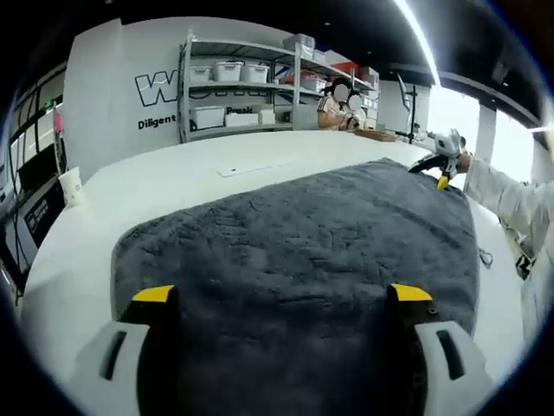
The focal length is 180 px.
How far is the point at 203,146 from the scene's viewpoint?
660 mm

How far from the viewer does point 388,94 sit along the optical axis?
157.14 inches

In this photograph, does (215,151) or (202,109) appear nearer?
(215,151)

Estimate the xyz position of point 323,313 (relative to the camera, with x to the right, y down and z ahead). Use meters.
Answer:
(0.029, 0.071, 0.107)

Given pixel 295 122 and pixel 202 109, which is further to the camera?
pixel 295 122

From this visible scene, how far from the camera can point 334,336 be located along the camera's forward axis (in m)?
0.091

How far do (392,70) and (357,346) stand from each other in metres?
6.040

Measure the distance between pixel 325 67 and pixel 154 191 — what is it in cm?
331.6

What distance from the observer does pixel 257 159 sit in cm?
44.9

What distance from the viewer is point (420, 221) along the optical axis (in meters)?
0.207

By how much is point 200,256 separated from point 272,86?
2.418m

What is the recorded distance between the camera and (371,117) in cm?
391.7

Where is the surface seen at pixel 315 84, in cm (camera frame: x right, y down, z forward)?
(57.3, -201.7, 246.5)

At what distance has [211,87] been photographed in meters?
1.687

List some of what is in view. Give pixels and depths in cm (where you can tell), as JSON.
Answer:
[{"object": "white round table", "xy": [174, 181], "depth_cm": 32.3}, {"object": "dark grey plush towel", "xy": [303, 225], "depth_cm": 19.8}, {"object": "paper cup", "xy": [69, 184]}, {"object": "person", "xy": [333, 108], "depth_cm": 146.3}, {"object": "thin white sheet", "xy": [250, 166], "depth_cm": 39.8}]

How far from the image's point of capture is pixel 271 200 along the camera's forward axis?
0.809 ft

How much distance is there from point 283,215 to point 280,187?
0.083 m
